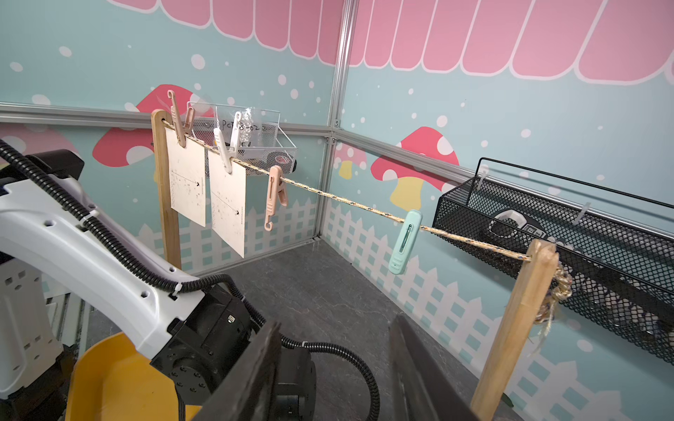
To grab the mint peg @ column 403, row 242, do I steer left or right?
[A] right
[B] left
A
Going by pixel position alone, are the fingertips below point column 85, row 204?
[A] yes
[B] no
A
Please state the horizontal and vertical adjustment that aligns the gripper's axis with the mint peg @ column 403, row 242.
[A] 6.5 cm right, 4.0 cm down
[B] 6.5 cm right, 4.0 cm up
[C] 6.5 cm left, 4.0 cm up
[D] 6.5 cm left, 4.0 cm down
A
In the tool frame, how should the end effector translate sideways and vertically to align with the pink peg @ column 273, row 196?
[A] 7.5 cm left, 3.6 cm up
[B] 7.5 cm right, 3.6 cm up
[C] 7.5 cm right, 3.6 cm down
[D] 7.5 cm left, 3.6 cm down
D
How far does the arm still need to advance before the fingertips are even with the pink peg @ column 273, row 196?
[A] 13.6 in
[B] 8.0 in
B
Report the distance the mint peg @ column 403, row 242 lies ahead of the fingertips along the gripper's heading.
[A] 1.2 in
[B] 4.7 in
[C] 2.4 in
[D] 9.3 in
B
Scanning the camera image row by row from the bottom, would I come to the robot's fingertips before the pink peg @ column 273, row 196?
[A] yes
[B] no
A
